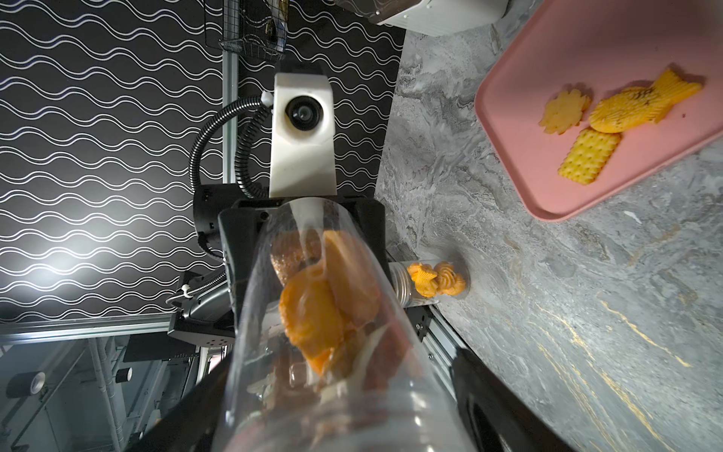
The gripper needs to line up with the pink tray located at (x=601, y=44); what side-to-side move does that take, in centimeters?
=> right by 24.4 centimeters
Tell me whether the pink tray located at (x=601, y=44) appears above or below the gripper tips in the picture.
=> above
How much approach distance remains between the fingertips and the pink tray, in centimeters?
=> 23.3 centimeters
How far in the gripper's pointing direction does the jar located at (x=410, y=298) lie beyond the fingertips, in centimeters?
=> 22.1 centimeters
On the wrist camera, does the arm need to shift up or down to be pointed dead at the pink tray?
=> up
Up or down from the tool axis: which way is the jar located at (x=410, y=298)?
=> down
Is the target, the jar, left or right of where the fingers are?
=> right
